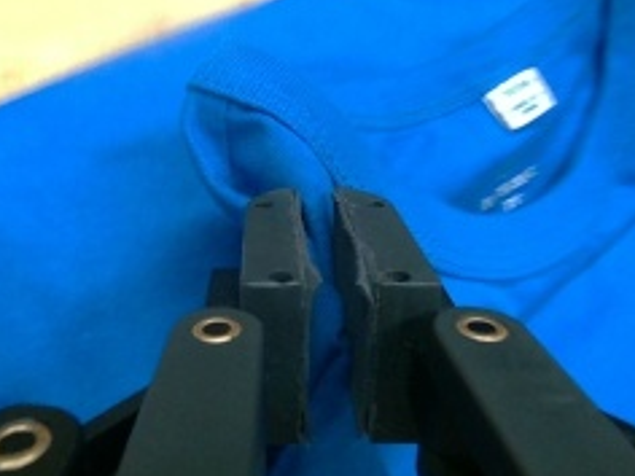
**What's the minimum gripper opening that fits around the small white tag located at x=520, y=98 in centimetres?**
1.5

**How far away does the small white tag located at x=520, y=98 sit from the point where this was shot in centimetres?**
18.5

